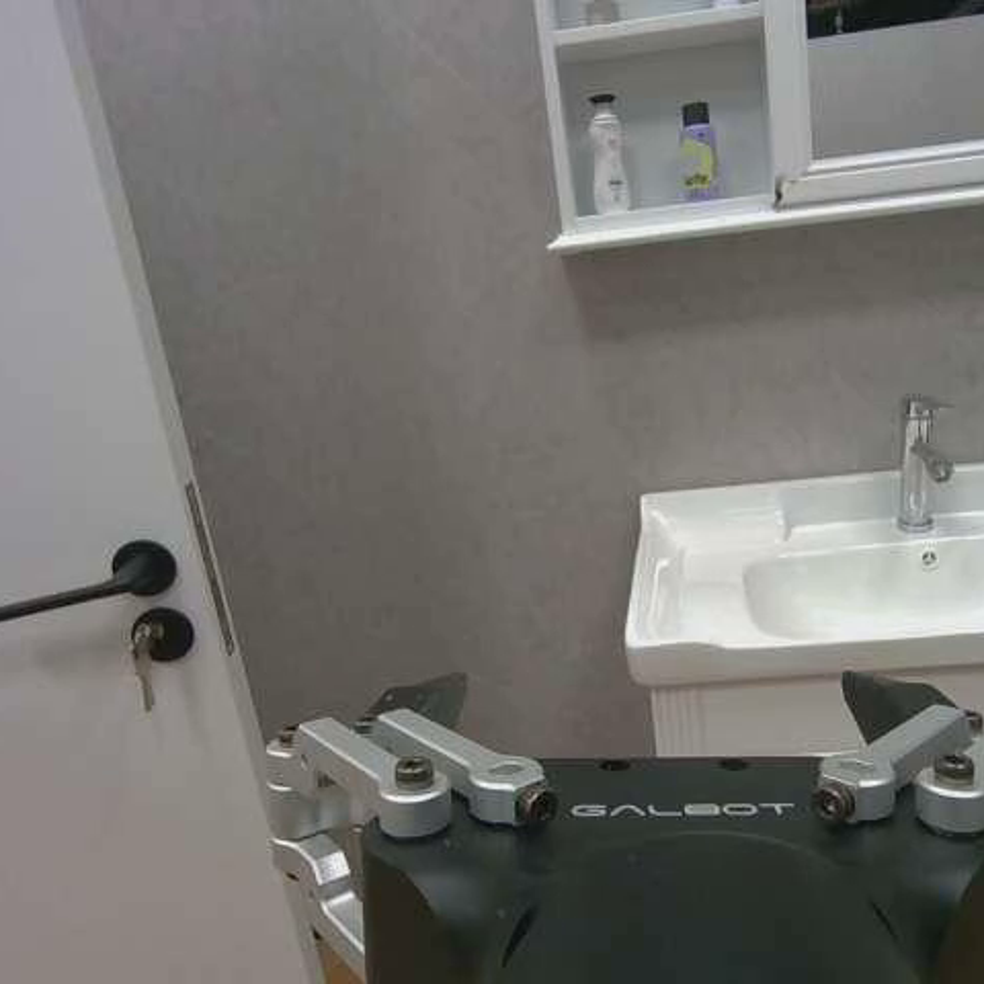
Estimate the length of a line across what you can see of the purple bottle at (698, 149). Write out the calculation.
Actual span ≈ 11.9 cm
Edges: (694, 103), (703, 199)
Span in the image = √((703 − 694)² + (199 − 103)²) = 96 px
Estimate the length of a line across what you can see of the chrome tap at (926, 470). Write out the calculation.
Actual span ≈ 19.3 cm
Edges: (925, 532), (929, 399)
Span in the image = √((929 − 925)² + (532 − 399)²) = 133 px
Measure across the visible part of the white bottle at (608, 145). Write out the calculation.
Actual span ≈ 14.8 cm
Edges: (605, 94), (613, 213)
Span in the image = √((613 − 605)² + (213 − 94)²) = 119 px
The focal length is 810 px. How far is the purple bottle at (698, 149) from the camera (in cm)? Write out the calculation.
Distance = focal length × actual span ÷ span in the image = 810 × 11.9 ÷ 96 = 100.4 cm
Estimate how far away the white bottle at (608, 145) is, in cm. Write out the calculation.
Distance = focal length × actual span ÷ span in the image = 810 × 14.8 ÷ 119 = 100.7 cm
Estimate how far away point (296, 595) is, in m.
1.33
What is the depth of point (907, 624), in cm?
99.9
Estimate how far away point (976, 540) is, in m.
1.10
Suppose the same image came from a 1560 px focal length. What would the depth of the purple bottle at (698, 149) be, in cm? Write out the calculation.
Distance = focal length × actual span ÷ span in the image = 1560 × 11.9 ÷ 96 = 193.4 cm
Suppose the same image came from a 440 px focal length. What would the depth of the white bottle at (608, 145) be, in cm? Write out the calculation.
Distance = focal length × actual span ÷ span in the image = 440 × 14.8 ÷ 119 = 54.7 cm
